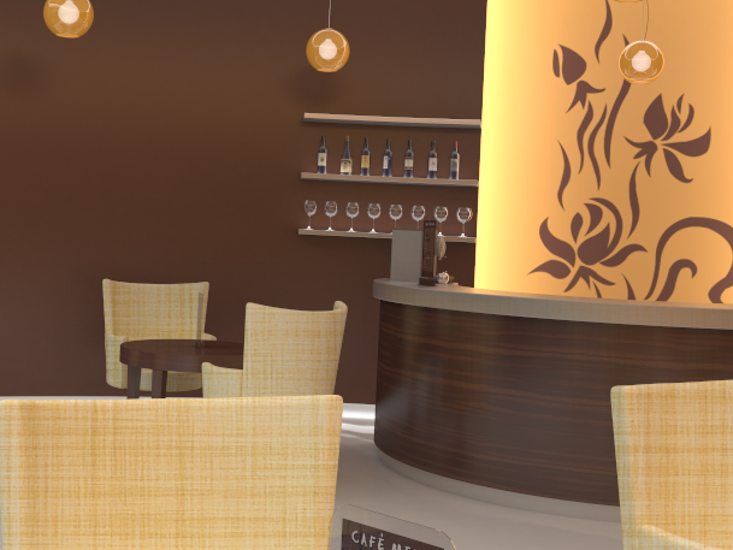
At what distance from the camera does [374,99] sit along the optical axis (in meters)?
8.15

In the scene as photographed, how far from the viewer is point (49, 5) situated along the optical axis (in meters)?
6.16

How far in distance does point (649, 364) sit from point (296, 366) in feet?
5.76

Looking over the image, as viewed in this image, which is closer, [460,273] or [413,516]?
[413,516]

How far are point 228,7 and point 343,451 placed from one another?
3476 mm

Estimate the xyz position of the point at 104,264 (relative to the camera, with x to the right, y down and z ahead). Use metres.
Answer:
(-1.95, -0.08, 7.83)

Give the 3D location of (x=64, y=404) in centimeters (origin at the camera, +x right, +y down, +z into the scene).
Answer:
(-62, 27, 217)

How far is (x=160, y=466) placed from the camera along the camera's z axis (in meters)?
2.32

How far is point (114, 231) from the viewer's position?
25.7 feet

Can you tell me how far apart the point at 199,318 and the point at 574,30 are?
4.23 metres

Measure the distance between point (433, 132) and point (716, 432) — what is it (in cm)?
524

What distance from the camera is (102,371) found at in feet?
25.8

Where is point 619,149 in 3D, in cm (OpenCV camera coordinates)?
(200, -100, 858)

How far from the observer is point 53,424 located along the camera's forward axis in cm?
213

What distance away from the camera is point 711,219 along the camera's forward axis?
8.38 meters

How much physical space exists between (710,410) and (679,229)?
18.1ft

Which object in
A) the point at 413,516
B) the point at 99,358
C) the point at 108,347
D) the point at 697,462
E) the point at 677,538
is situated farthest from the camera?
the point at 99,358

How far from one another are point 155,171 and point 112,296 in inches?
52.7

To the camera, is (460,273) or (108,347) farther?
(460,273)

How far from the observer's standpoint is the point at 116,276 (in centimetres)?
786

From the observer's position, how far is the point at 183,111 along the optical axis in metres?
7.95

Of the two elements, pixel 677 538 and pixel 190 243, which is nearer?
pixel 677 538

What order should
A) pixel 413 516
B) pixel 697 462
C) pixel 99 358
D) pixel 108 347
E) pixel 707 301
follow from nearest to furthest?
pixel 697 462, pixel 413 516, pixel 108 347, pixel 99 358, pixel 707 301
